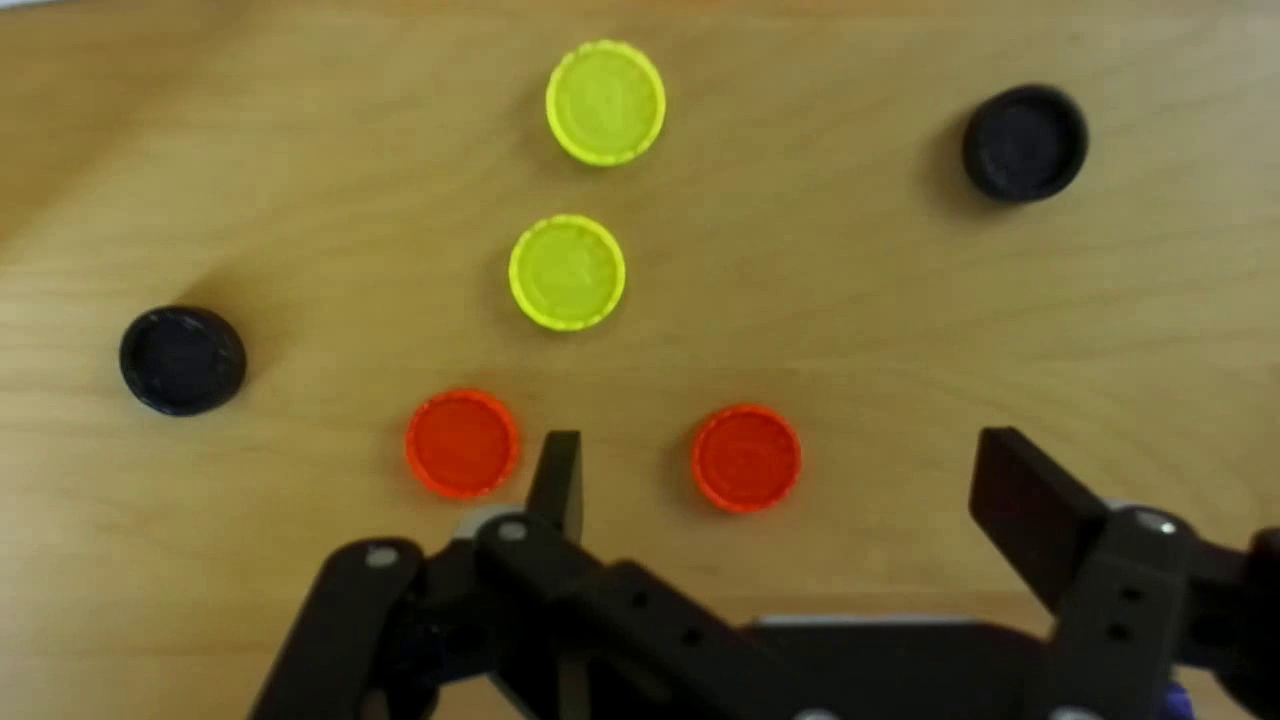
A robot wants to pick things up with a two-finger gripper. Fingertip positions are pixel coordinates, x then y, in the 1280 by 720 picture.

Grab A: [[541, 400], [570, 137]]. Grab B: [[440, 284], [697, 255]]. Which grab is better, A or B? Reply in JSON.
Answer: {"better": "B", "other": "blocked"}

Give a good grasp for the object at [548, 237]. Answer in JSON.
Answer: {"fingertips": [[454, 286], [685, 257]]}

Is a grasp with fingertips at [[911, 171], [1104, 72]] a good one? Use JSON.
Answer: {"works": true}

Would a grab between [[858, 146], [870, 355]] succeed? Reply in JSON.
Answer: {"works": false, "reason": "misses"}

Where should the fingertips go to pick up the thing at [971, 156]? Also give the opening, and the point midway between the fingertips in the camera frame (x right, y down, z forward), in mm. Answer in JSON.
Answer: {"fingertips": [[993, 53], [1044, 238]], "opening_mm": 53, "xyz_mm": [105, -61, 206]}

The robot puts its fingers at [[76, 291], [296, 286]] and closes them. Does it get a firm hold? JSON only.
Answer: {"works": false, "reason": "slips"}

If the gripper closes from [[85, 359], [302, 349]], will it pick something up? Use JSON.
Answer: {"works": true}

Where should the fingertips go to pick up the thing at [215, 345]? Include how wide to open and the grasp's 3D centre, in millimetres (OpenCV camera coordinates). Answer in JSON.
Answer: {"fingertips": [[171, 266], [216, 446]], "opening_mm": 53, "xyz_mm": [-130, -2, 212]}

